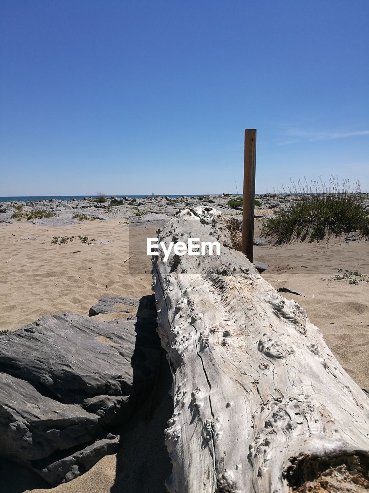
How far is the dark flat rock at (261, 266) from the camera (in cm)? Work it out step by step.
Opposite edges: (254, 260), (261, 272)
Real span ≈ 27.4 cm
Span in the image = √((261 − 254)² + (272 − 260)²) = 14 px
Focal length ≈ 310 px
Distance from the camera = focal length × real span / span in the image = 310 × 27.4 / 14 = 606.7 cm
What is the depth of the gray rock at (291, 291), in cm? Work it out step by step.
Opposite edges: (276, 289), (304, 294)
Real span ≈ 39.4 cm
Span in the image = √((304 − 276)² + (294 − 289)²) = 28 px
Distance from the camera = focal length × real span / span in the image = 310 × 39.4 / 28 = 436.2 cm
